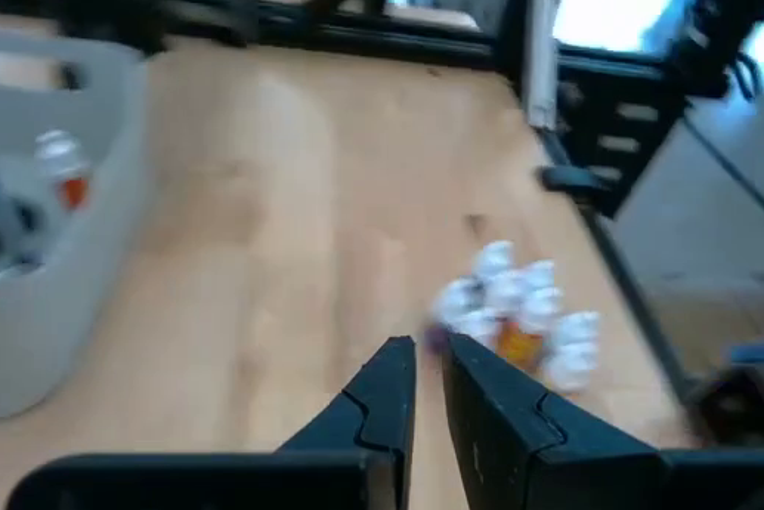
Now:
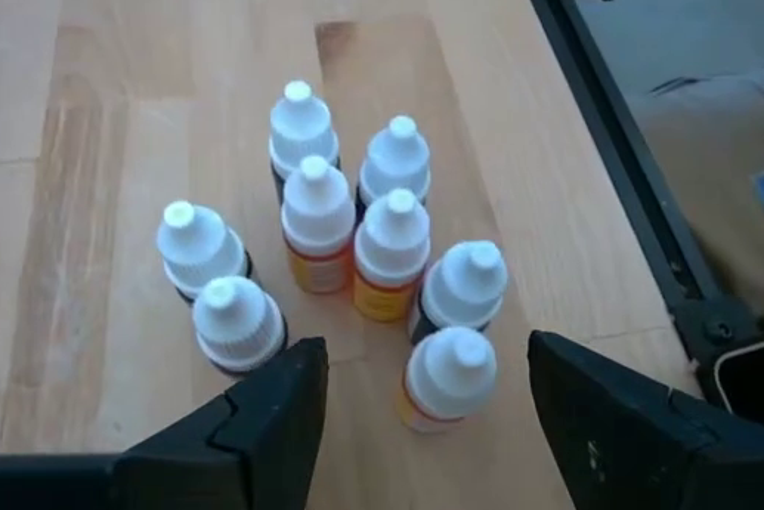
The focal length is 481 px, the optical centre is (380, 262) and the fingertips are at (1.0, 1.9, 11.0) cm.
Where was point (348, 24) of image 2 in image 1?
[483, 216]
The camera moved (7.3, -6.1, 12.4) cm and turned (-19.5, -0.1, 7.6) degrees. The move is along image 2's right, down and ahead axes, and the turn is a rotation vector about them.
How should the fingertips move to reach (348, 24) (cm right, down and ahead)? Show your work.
Same point in image 1: (483, 216)
Lens distortion: small
Without the rotation = (483, 216) rotated by (19.5, 0.1, -7.6) degrees = (475, 23)
Parallax in x = 475 − 348 = 127 px
Pixels from centre = 475 − 380 = 95 px
Depth = (focal length × move right − pixels from centre × move ahead) / parallax = (481 × 7.3 − 95 × 12.4) / 127 = (3511.3 − 1178) / 127 = 2333.3 / 127 = 18.4 cm
Right of the camera = (x − centre x) × depth / focal length = (348 − 380) × 18.4 / 481 = -1.2 cm
Down from the camera = (y − centre y) × depth / focal length = (24 − 262) × 18.4 / 481 = -9.1 cm
Offset = (right, down, depth) − fingertips = (-1.2, -9.1, 18.4) − (1.0, 1.9, 11.0) = (-2.2, -11.0, 7.4) cm
Is that point where the fingertips would close? no
